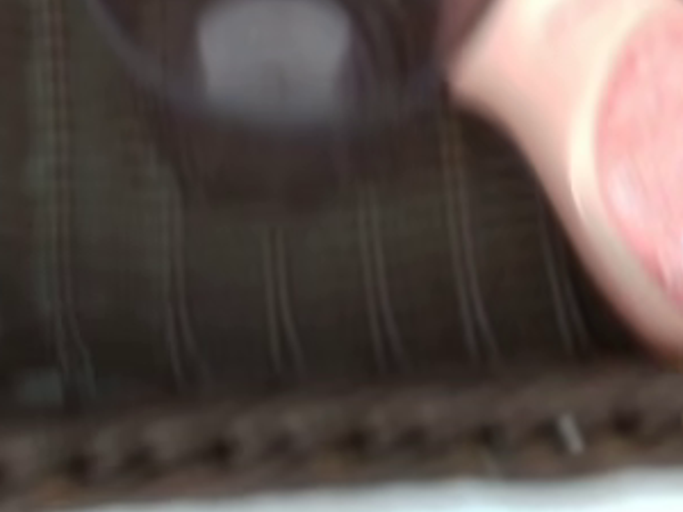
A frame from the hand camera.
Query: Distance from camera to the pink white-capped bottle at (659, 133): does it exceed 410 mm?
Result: No
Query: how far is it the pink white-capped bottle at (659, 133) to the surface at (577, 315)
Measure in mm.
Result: 59
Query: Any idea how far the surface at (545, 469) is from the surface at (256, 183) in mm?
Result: 128
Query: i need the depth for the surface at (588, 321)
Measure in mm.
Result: 299
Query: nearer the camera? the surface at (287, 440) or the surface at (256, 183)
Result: surface at (287, 440)
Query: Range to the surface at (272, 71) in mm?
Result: 308
